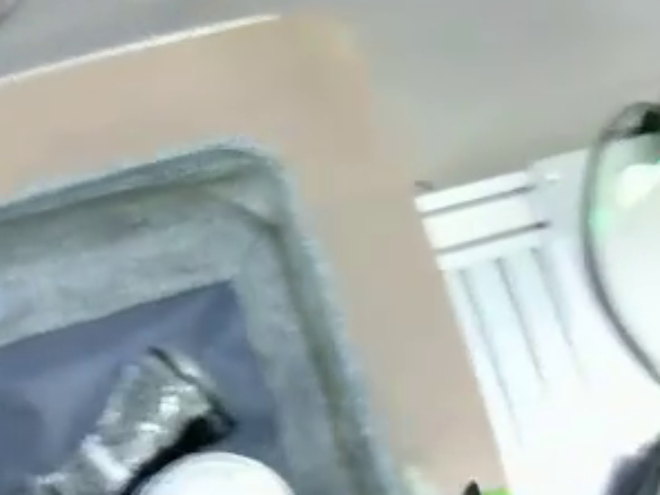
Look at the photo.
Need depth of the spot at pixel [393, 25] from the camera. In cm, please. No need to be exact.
154

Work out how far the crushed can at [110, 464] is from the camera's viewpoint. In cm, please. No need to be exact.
33

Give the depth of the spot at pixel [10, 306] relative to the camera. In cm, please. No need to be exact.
38

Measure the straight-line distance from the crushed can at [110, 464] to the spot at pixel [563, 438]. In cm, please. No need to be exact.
34

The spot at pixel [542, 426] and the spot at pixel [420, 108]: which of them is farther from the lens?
spot at pixel [420, 108]

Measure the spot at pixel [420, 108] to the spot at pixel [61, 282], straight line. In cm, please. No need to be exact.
116

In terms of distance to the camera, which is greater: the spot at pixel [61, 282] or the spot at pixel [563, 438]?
spot at pixel [563, 438]

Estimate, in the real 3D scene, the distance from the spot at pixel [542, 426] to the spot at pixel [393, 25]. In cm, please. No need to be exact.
113

